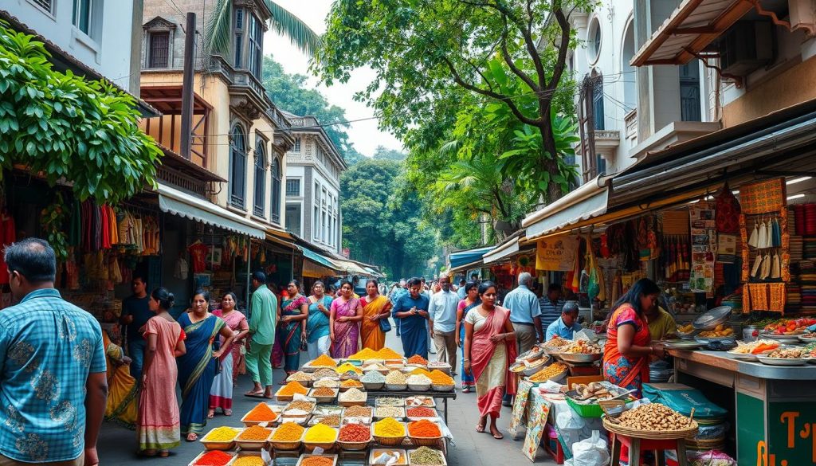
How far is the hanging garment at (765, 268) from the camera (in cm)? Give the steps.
Edge pixels: (767, 254), (764, 279)
Actual size ≈ 25.1 cm
Apparent size = √((767 - 764)² + (279 - 254)²) = 25 px
Focal length ≈ 610 px
Distance from the camera = focal length · actual size / apparent size = 610 · 25.1 / 25 = 612.4 cm
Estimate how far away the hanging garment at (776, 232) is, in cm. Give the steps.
Edge pixels: (775, 218), (776, 247)
Actual size ≈ 26.7 cm
Apparent size = √((776 - 775)² + (247 - 218)²) = 29 px
Distance from the camera = focal length · actual size / apparent size = 610 · 26.7 / 29 = 561.6 cm
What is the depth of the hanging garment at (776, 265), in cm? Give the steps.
Edge pixels: (776, 252), (775, 278)
Actual size ≈ 25.7 cm
Apparent size = √((776 - 775)² + (278 - 252)²) = 26 px
Distance from the camera = focal length · actual size / apparent size = 610 · 25.7 / 26 = 603.0 cm
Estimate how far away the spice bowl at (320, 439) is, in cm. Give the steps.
Edge pixels: (302, 437), (337, 437)
Actual size ≈ 30.2 cm
Apparent size = 337 - 302 = 35 px
Distance from the camera = focal length · actual size / apparent size = 610 · 30.2 / 35 = 526.3 cm
